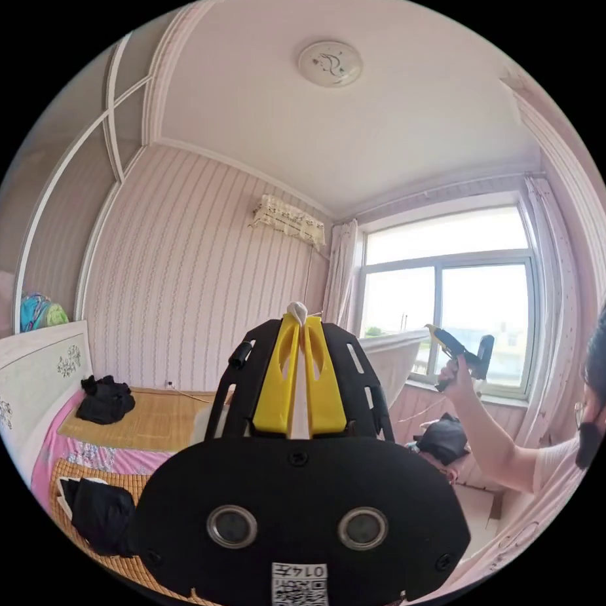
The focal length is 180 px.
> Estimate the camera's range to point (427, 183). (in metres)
1.6 metres.
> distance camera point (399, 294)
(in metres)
2.1 metres.
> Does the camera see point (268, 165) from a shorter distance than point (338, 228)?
Yes.
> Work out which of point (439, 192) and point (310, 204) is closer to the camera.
Point (439, 192).
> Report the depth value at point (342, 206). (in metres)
2.6 metres.
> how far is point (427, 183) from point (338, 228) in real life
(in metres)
1.4 metres.
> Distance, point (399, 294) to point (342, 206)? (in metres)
1.6 metres.
